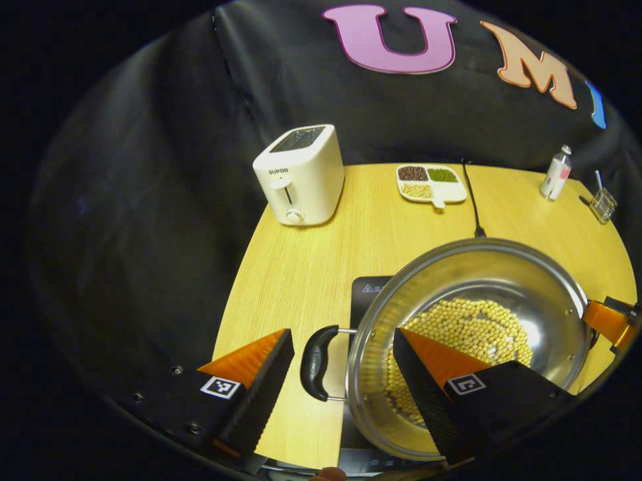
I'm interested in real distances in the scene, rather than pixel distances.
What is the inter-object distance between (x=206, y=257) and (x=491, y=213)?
60.4 cm

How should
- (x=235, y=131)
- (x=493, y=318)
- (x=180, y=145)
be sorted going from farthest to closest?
(x=235, y=131) → (x=180, y=145) → (x=493, y=318)

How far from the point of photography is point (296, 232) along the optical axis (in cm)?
41.3

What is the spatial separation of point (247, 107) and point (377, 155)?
39.5cm

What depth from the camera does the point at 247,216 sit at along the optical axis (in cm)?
52.7

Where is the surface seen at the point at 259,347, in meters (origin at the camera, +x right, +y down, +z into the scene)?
(-0.039, 0.072, 0.110)

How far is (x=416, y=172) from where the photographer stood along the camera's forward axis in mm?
456

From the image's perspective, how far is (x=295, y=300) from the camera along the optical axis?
312mm

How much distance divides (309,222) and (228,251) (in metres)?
0.21

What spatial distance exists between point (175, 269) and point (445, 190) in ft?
1.88

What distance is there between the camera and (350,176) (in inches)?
20.23

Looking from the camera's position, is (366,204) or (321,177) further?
(366,204)

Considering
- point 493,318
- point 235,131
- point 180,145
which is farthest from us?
point 235,131

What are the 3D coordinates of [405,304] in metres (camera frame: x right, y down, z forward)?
(0.080, 0.070, 0.185)

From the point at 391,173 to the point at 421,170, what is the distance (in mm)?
78

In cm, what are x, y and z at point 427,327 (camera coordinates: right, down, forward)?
(10.6, 10.0, 18.1)

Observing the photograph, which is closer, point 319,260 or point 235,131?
point 319,260

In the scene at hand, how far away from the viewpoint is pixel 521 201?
13.14 inches

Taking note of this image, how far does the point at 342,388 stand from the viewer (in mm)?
203

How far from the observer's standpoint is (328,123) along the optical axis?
0.47 meters

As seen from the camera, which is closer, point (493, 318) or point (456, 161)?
point (493, 318)

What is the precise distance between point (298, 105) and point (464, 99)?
0.41m

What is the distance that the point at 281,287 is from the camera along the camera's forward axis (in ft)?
1.10
